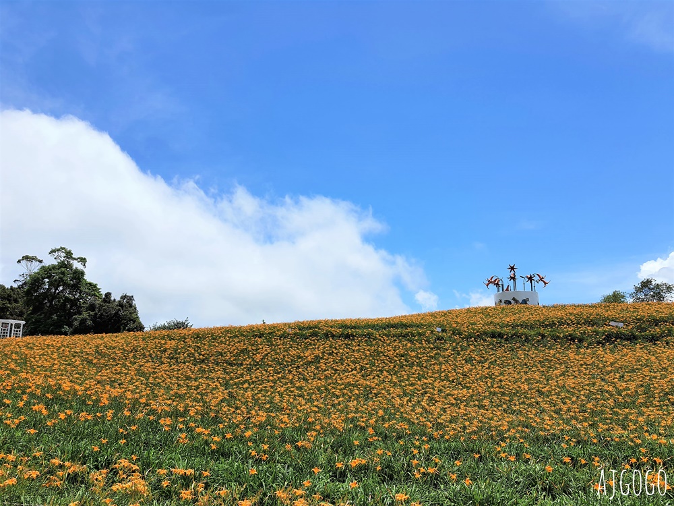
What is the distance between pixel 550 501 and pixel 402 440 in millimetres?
3257

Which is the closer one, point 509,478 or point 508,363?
point 509,478

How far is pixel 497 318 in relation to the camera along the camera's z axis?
2592 centimetres

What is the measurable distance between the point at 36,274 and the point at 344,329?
31.2 metres

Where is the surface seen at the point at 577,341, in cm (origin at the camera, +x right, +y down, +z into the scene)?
(1219, 445, 2195)

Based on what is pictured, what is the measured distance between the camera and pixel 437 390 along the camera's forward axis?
14.3m

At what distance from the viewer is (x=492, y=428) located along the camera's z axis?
34.2 ft

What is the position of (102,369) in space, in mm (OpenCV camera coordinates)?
(-8082, 4012, 14969)

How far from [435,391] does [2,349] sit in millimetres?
15975

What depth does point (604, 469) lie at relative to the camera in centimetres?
766

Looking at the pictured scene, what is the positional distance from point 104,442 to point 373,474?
4.36 m

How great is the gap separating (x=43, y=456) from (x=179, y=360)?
11544mm

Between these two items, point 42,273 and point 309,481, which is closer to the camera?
point 309,481

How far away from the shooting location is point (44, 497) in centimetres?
508

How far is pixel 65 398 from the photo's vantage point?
979 cm

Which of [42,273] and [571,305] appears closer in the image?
[571,305]

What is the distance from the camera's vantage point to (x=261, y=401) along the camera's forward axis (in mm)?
11891

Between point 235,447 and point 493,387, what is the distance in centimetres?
1041

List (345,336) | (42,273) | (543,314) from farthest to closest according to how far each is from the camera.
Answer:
(42,273), (543,314), (345,336)

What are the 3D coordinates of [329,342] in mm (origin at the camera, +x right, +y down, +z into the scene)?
(-342, 4320, 20984)

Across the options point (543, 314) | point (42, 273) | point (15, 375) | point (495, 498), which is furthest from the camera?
point (42, 273)

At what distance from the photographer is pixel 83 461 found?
21.5ft

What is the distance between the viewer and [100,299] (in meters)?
39.8
